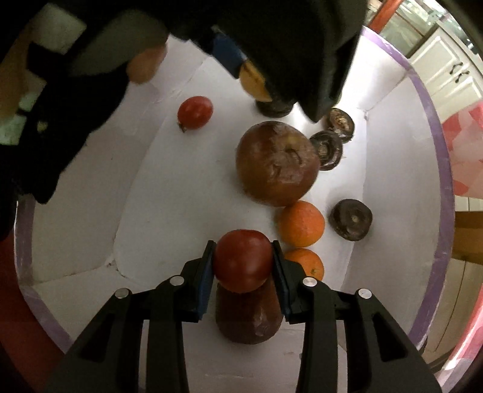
Looking at the large dark red fruit at (244,257) and the brown fruit at (277,161), which would measure shorter in length if you took a ruler to it? -> large dark red fruit
Moving the orange at (301,221) toward the brown fruit at (277,161): up or down, as seen in the picture? -> up
From the camera's viewpoint, does the orange at (301,221) sit closer or farther than the large dark red fruit at (244,257)? -> farther
